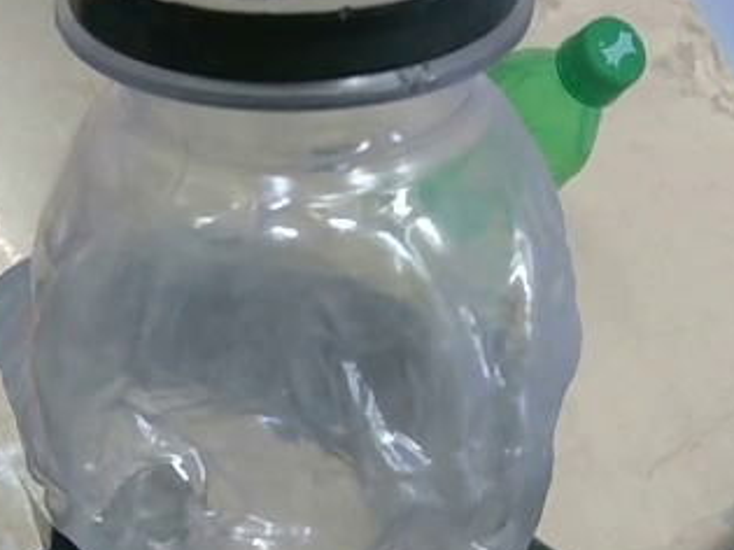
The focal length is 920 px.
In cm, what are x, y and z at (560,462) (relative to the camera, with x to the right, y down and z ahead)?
(10.4, 10.1, 49.2)

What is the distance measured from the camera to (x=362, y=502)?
0.08 metres

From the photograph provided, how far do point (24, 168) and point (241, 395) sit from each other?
0.40m

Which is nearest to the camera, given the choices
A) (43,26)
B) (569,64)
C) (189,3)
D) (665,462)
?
(189,3)

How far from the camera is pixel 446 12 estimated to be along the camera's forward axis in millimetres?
71

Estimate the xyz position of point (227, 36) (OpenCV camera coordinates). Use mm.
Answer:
(-10, -17, 68)

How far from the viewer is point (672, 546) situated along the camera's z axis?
0.50 m

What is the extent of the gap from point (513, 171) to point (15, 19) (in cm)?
43.2

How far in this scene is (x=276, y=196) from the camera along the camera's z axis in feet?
0.25

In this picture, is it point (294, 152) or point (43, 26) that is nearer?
point (294, 152)

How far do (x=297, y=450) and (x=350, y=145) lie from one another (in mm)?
26

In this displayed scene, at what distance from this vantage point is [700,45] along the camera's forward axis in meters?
0.62

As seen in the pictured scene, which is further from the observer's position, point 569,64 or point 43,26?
point 43,26

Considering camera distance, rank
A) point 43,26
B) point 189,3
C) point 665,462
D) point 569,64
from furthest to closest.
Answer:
point 665,462 > point 43,26 > point 569,64 > point 189,3

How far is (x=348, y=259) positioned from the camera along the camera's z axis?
76 millimetres

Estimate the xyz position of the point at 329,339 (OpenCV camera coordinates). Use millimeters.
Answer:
(-3, 5, 76)

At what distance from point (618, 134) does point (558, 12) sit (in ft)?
0.27

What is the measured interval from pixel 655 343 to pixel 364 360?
49.3cm

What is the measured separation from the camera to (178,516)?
3.06 inches

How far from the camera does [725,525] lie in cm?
52.0

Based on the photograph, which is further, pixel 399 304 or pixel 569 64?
pixel 569 64

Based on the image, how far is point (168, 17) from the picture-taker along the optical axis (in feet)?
0.22
